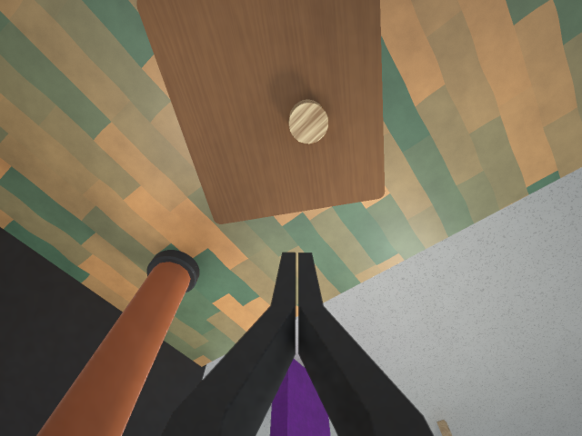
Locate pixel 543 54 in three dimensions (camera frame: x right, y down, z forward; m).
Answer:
(0.325, -0.211, 0.357)

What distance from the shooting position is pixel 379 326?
1.701m

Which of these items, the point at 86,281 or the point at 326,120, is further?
the point at 86,281

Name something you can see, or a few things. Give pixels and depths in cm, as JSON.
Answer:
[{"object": "cylinder", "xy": [307, 122], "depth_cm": 35.8}]

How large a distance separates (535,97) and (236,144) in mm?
421

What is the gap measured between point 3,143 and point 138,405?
490 millimetres

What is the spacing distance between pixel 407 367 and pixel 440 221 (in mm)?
1826

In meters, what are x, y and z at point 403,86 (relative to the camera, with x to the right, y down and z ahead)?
(0.152, -0.178, 0.375)

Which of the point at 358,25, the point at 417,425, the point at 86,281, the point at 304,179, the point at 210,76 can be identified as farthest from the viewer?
the point at 86,281

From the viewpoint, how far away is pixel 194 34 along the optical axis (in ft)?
1.135

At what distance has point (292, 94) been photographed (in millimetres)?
378

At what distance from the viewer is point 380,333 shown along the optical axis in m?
1.732

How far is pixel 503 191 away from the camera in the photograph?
0.447 m

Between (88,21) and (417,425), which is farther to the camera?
(88,21)

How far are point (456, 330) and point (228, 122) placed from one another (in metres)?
1.914

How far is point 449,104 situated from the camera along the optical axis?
1.266ft

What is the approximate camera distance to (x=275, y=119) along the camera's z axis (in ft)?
1.291

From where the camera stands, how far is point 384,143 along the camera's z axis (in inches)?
16.21
